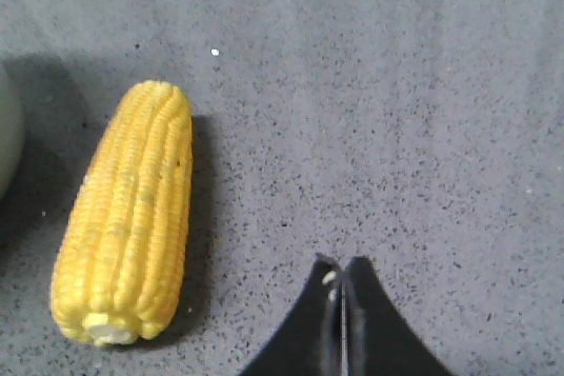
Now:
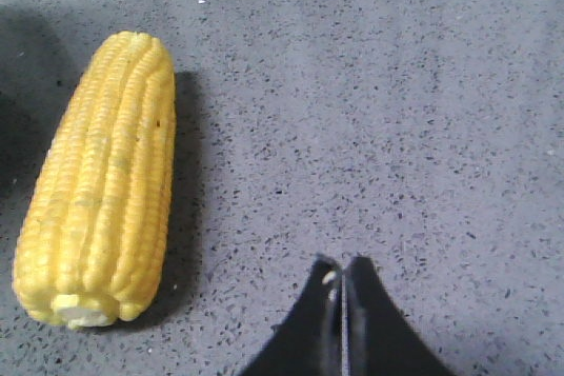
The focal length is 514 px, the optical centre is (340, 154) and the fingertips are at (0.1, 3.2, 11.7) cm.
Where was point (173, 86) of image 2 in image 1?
[190, 129]
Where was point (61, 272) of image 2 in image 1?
[94, 293]
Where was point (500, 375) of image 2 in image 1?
out of view
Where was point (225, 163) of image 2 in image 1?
[236, 199]
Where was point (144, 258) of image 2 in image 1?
[166, 282]
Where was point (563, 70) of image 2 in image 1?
[541, 117]
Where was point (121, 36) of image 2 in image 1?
[146, 85]
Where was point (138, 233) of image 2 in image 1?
[161, 259]
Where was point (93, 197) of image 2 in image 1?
[123, 228]
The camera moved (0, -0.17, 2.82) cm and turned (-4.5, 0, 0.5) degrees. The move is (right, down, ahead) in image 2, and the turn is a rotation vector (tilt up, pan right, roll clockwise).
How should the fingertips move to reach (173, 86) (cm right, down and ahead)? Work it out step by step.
Match in image 1: (190, 129)
Lens distortion: small
With the camera's turn undone = (190, 129) rotated by (4.5, 0, -0.5) degrees = (189, 90)
Disparity in x = 189 - 173 = 16 px
Pixels from centre = 189 - 340 = -151 px
Depth = (focal length × move right - pixels from centre × move ahead) / disparity = (514 × 0 - (-151) × 2.82) / 16 = (0 - (-425.82)) / 16 = 425.82 / 16 = 26.6 cm
Right of the camera = (x - centre x) × depth / focal length = (173 - 340) × 26.6 / 514 = -8.6 cm
Down from the camera = (y - centre y) × depth / focal length = (86 - 154) × 26.6 / 514 = -3.5 cm
From the fingertips = (right, down, depth) - fingertips = (-8.6, -3.5, 26.6) - (0.1, 3.2, 11.7) = (-8.7, -6.7, 14.9) cm
Between the fingers? no
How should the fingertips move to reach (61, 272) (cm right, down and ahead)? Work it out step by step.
Match in image 1: (94, 293)
Lens distortion: small
With the camera's turn undone = (94, 293) rotated by (4.5, 0, -0.5) degrees = (99, 253)
Disparity in x = 99 - 61 = 38 px
Pixels from centre = 99 - 340 = -241 px
Depth = (focal length × move right - pixels from centre × move ahead) / disparity = (514 × 0 - (-241) × 2.82) / 38 = (0 - (-679.62)) / 38 = 679.62 / 38 = 17.9 cm
Right of the camera = (x - centre x) × depth / focal length = (61 - 340) × 17.9 / 514 = -9.7 cm
Down from the camera = (y - centre y) × depth / focal length = (272 - 154) × 17.9 / 514 = 4.1 cm
From the fingertips = (right, down, depth) - fingertips = (-9.7, 4.1, 17.9) - (0.1, 3.2, 11.7) = (-9.8, 0.9, 6.2) cm
Between the fingers? no
